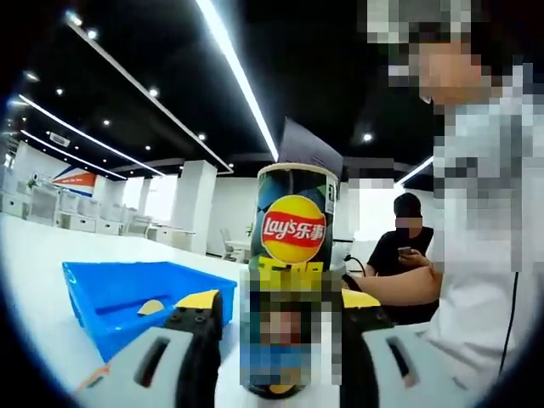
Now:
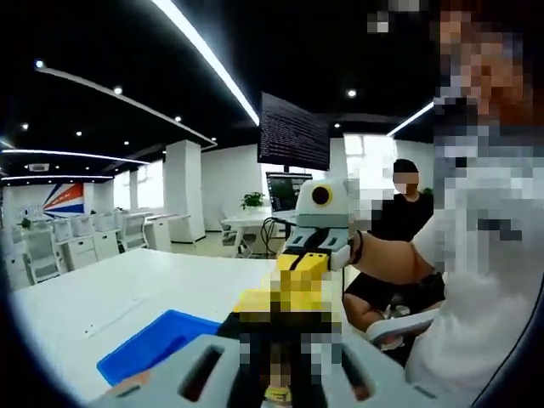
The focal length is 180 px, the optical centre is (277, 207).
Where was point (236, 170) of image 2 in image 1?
[247, 200]
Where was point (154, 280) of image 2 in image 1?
[152, 258]
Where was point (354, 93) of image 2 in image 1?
[369, 137]
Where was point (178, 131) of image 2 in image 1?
[199, 150]
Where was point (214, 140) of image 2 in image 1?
[231, 167]
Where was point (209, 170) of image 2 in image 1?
[221, 195]
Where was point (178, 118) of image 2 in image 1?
[202, 136]
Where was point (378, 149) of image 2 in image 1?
[387, 196]
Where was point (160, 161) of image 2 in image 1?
[175, 176]
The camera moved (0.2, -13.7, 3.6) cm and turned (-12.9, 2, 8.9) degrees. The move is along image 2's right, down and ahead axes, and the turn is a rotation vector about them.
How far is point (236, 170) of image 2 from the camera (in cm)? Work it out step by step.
Match in image 1: (247, 200)
Lens distortion: small
With the camera's turn undone = (247, 200) rotated by (12.9, -2, -8.9) degrees = (235, 164)
Shift in y = 164 - 170 = -6 px, too small to triangulate
Estimated depth ≈ 478.6 cm
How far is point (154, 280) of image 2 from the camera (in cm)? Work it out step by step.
Match in image 1: (152, 258)
Lens distortion: too large to triangulate
Estimated depth ≈ 53.1 cm
